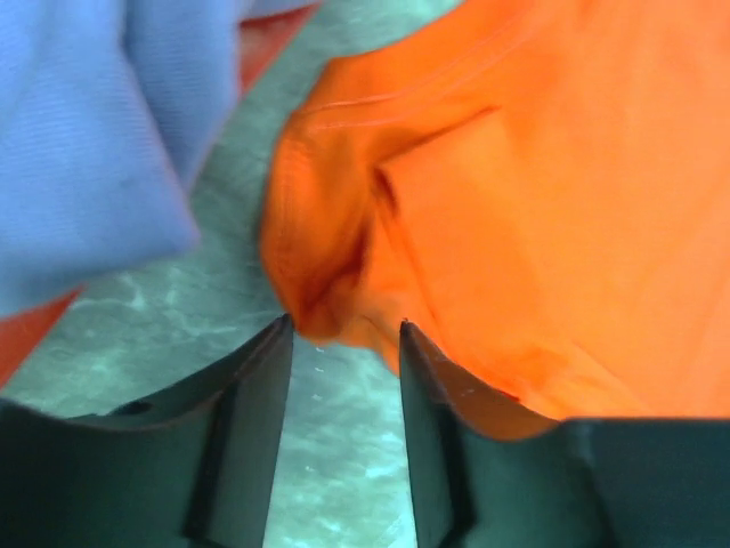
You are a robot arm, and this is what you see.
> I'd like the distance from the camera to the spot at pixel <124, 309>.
Roughly 16.8 cm.
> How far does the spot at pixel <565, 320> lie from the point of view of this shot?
I'd estimate 27.5 cm.
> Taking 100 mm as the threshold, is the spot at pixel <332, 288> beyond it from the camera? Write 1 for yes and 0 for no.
1
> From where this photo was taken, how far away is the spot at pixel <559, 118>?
Around 22.0 cm.
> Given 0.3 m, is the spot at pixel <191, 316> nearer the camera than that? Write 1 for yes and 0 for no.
1
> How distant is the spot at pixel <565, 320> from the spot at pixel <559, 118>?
Looks like 12.2 cm.
